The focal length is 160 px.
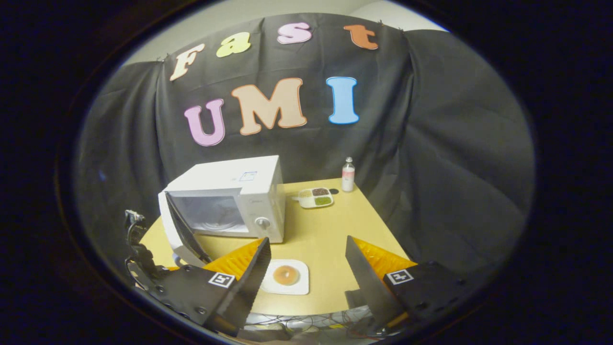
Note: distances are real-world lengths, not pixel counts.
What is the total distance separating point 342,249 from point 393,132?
30.90 inches

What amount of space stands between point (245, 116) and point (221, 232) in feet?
2.059

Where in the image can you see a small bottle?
[348,175]

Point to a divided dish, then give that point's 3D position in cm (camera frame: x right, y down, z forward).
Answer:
(315, 197), at (4.1, 11.8, 74.5)

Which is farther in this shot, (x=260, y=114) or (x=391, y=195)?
(x=391, y=195)

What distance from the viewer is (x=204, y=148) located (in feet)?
2.445

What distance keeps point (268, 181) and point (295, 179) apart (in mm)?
457

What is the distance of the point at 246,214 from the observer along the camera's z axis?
414 millimetres

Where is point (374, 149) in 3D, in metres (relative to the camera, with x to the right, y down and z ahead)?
(0.401, -0.185, 0.836)

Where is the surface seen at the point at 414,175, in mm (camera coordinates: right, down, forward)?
(655, -7, 759)

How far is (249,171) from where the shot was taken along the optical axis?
512 millimetres

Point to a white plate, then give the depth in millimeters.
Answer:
[299,288], 318 millimeters

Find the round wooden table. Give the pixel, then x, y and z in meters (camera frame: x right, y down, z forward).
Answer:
[335,230], at (0.108, 0.232, 0.544)

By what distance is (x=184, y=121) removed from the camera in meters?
0.690

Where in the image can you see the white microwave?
[230, 184]

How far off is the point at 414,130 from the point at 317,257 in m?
0.900

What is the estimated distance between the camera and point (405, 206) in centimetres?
85.8

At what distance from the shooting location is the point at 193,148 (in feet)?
2.550

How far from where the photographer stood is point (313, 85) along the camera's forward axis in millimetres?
639

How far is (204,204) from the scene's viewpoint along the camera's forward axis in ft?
1.974

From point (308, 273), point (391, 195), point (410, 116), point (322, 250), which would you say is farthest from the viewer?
point (391, 195)
